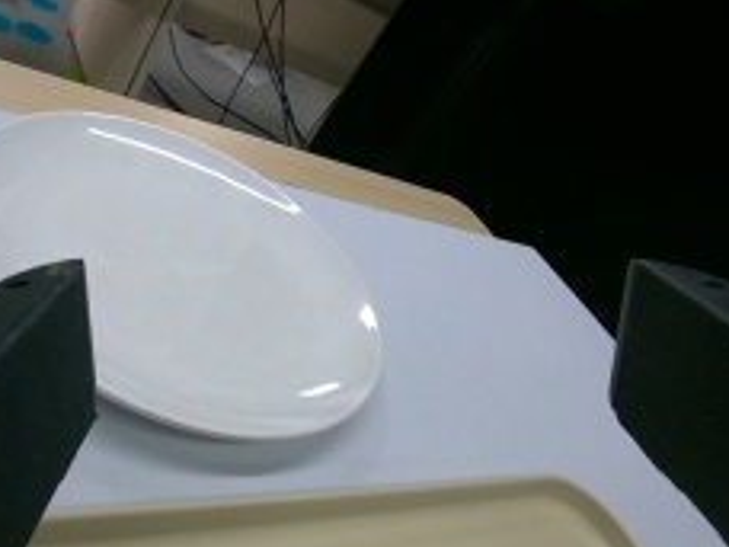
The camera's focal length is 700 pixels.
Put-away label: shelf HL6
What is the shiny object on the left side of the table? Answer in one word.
Plate
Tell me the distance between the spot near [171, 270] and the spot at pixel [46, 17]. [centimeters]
204.4
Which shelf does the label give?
Shelf HL6
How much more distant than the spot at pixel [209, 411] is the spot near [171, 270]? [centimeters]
5.9
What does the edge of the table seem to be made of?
It seems to be made of light wood or a wood-look material.
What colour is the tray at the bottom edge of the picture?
The tray is beige.
